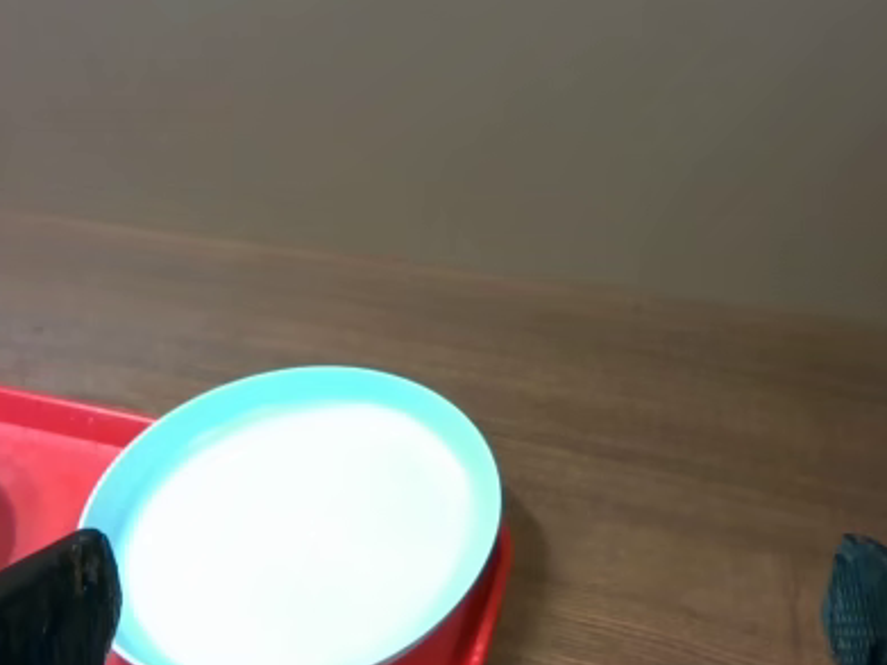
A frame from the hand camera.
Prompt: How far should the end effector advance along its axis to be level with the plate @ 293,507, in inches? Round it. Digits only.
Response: 8

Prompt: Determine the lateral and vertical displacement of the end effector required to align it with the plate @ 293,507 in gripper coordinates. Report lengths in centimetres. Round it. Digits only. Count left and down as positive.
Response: +9, +17

